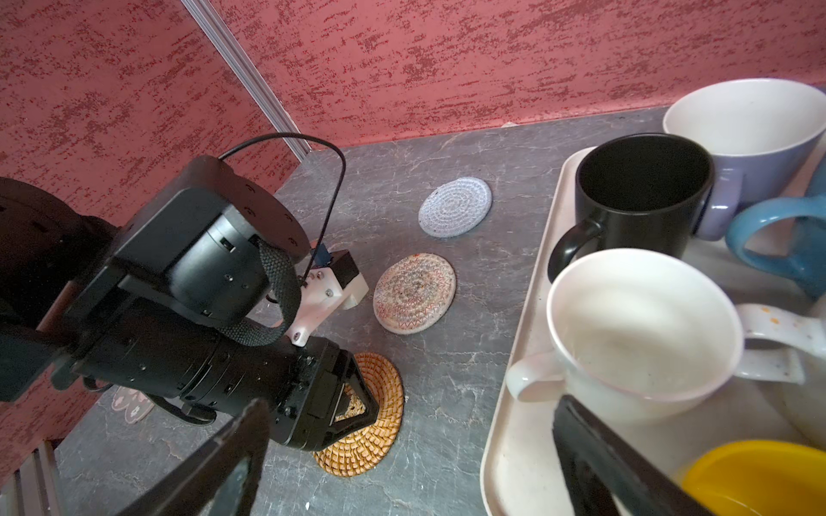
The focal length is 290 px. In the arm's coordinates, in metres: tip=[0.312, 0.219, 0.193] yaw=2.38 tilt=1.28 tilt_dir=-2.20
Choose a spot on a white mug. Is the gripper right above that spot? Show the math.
White mug: pixel (646, 328)
Going straight down, the gripper lands at: (506, 492)
Offset right in the picture ≈ 0.123 m
Offset up in the picture ≈ 0.075 m
Picture right, in the arm's axes = (cos(yaw), sin(yaw)) = (cos(2.38), sin(2.38)) = (-0.724, 0.690)
Picture up, in the arm's axes = (-sin(yaw), cos(yaw)) = (-0.690, -0.724)
Move = offset right * picture right + offset up * picture up = 0.123 * (-0.724, 0.690) + 0.075 * (-0.690, -0.724) = (-0.141, 0.031) m
New position = tip + move = (0.312, 0.219) + (-0.141, 0.031) = (0.171, 0.250) m
Length of the move = sqrt((-0.141)^2 + 0.031^2) = 0.144 m
Lined up (within 0.02 m)? 0.144 >= 0.02, so no
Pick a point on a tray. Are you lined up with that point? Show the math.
Tray: pixel (520, 475)
Going straight down, the gripper lands at: (506, 492)
Offset right in the picture ≈ 0.012 m
Offset up in the picture ≈ 0.008 m
Picture right, in the arm's axes = (cos(yaw), sin(yaw)) = (cos(2.38), sin(2.38)) = (-0.724, 0.690)
Picture up, in the arm's axes = (-sin(yaw), cos(yaw)) = (-0.690, -0.724)
Move = offset right * picture right + offset up * picture up = 0.012 * (-0.724, 0.690) + 0.008 * (-0.690, -0.724) = (-0.014, 0.002) m
New position = tip + move = (0.312, 0.219) + (-0.014, 0.002) = (0.298, 0.221) m
Length of the move = sqrt((-0.014)^2 + 0.002^2) = 0.014 m
Lined up (within 0.02 m)? 0.014 < 0.02, so yes
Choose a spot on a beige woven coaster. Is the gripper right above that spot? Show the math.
Beige woven coaster: pixel (351, 456)
Going straight down, the gripper lands at: (506, 492)
Offset right in the picture ≈ -0.132 m
Offset up in the picture ≈ 0.033 m
Picture right, in the arm's axes = (cos(yaw), sin(yaw)) = (cos(2.38), sin(2.38)) = (-0.724, 0.690)
Picture up, in the arm's axes = (-sin(yaw), cos(yaw)) = (-0.690, -0.724)
Move = offset right * picture right + offset up * picture up = -0.132 * (-0.724, 0.690) + 0.033 * (-0.690, -0.724) = (0.073, -0.115) m
New position = tip + move = (0.312, 0.219) + (0.073, -0.115) = (0.385, 0.104) m
Length of the move = sqrt(0.073^2 + (-0.115)^2) = 0.136 m
Lined up (within 0.02 m)? 0.136 >= 0.02, so no
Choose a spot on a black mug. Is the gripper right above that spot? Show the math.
Black mug: pixel (646, 176)
Going straight down, the gripper lands at: (506, 492)
Offset right in the picture ≈ 0.172 m
Offset up in the picture ≈ 0.175 m
Picture right, in the arm's axes = (cos(yaw), sin(yaw)) = (cos(2.38), sin(2.38)) = (-0.724, 0.690)
Picture up, in the arm's axes = (-sin(yaw), cos(yaw)) = (-0.690, -0.724)
Move = offset right * picture right + offset up * picture up = 0.172 * (-0.724, 0.690) + 0.175 * (-0.690, -0.724) = (-0.245, -0.008) m
New position = tip + move = (0.312, 0.219) + (-0.245, -0.008) = (0.067, 0.211) m
Length of the move = sqrt((-0.245)^2 + (-0.008)^2) = 0.245 m
Lined up (within 0.02 m)? 0.245 >= 0.02, so no
